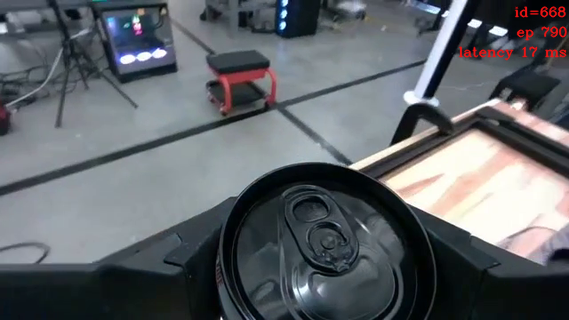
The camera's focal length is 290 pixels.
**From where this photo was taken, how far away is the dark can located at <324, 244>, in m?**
0.08m

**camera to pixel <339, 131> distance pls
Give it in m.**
2.03m

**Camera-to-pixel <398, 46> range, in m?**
3.52m

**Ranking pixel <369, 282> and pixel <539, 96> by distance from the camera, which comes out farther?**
Pixel <539, 96>

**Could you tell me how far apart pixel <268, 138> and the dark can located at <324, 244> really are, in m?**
1.82m

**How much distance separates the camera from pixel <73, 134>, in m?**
1.73m

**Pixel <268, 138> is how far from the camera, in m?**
1.88m

